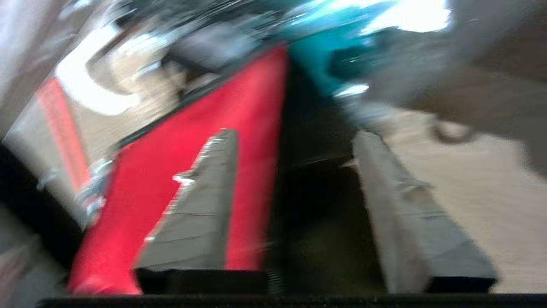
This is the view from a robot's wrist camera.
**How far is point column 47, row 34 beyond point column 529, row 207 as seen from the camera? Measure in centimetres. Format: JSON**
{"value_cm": 8.9}

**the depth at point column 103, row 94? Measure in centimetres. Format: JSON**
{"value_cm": 33.9}

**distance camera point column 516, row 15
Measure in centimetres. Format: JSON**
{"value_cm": 14.4}

